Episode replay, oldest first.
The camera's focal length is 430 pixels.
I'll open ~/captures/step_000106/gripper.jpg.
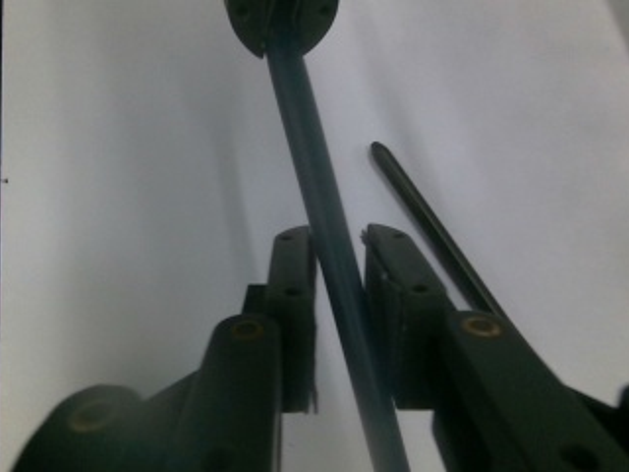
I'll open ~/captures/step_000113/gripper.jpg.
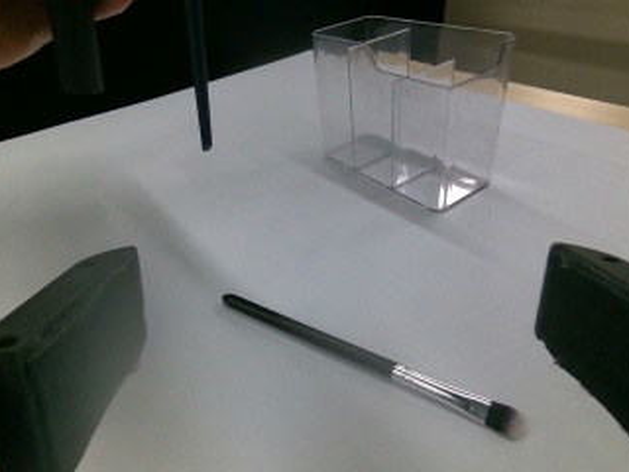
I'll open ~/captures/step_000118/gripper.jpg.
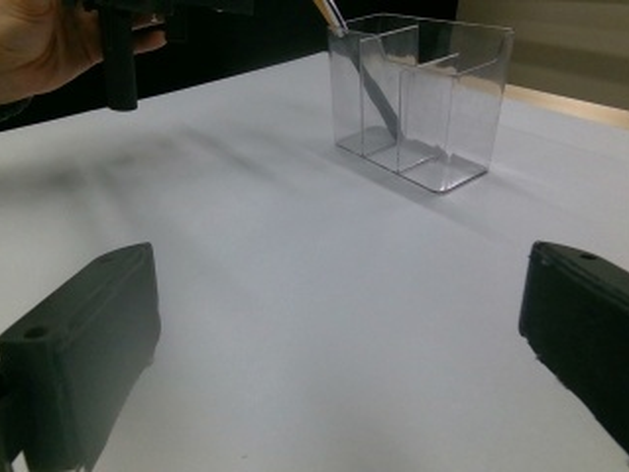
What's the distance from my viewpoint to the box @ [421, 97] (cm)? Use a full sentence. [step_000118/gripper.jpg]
The box @ [421, 97] lies at roughly 28.1 centimetres from the camera.
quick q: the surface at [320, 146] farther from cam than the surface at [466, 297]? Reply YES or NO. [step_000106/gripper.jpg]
NO.
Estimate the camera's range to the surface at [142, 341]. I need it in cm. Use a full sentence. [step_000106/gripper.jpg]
The surface at [142, 341] lies at roughly 15.7 centimetres from the camera.
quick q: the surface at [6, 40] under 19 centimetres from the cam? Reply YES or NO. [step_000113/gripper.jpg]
NO.
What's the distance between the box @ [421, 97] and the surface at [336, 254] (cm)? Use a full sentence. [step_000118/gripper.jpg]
The estimated distance from the surface at [336, 254] to the box @ [421, 97] is 11.9 centimetres.
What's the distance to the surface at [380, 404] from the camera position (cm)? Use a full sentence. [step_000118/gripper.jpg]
The z-distance from the camera to the surface at [380, 404] is 17.9 centimetres.
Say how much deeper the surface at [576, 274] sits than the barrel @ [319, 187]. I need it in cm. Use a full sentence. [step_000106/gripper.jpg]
Relative to the camera, the surface at [576, 274] is deeper than the barrel @ [319, 187] by 8.4 centimetres.
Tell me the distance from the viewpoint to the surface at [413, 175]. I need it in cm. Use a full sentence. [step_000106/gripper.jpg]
The surface at [413, 175] lies at roughly 17.8 centimetres from the camera.
